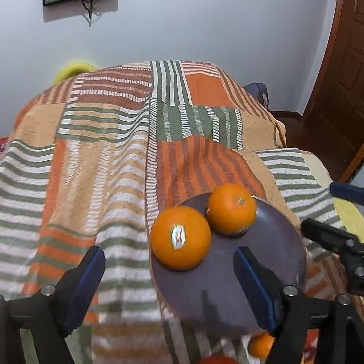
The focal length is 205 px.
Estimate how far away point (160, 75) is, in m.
0.493
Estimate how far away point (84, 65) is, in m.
0.919
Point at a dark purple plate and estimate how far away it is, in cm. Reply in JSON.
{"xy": [219, 280], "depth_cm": 21.3}
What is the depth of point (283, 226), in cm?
24.5
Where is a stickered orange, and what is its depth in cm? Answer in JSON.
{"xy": [180, 237], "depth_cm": 19.0}
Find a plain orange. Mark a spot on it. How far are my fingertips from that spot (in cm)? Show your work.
Where the fingertips would meet: pixel (169, 248), depth ≈ 13.1 cm
Plain orange: pixel (232, 209), depth ≈ 22.7 cm
Ahead = object depth − fingertip depth = 22.7 − 13.1 = 9.6 cm
Right of the fingertips ≈ 7.1 cm
Down from the fingertips ≈ -1.9 cm
Total distance = √(ahead² + right² + down²) = √(9.6² + 7.1² + (-1.9)²) = 12.1 cm
